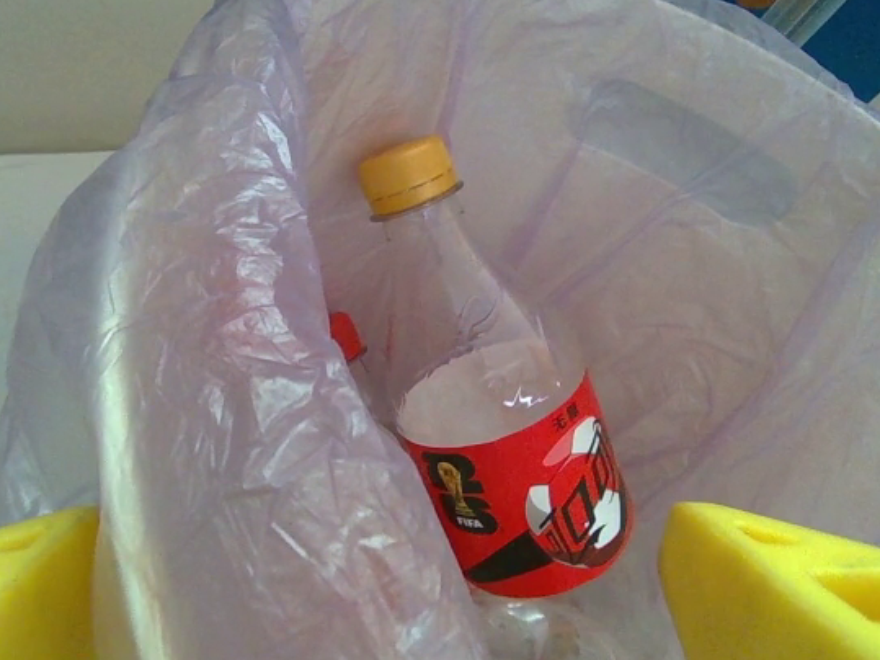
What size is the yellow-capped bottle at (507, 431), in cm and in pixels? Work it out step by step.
True span ≈ 15.6 cm
Edges: (379, 153), (577, 584)
Span in pixels = sqrt((577 - 379)^2 + (584 - 153)^2) = 474 px
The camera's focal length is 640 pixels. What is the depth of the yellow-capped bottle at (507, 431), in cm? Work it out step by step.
Depth = focal length * true span / span in pixels = 640 * 15.6 / 474 = 21.1 cm
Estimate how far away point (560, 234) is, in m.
0.26
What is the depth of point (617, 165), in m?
0.24
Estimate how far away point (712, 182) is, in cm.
23.2
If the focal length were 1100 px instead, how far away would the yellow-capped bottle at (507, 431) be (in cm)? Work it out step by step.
Depth = focal length * true span / span in pixels = 1100 * 15.6 / 474 = 36.2 cm
